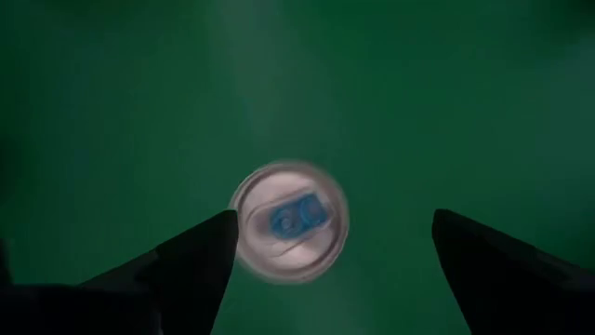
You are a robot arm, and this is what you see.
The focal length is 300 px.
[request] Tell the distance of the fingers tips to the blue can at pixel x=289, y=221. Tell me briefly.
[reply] The blue can at pixel x=289, y=221 is 0.160 m away.
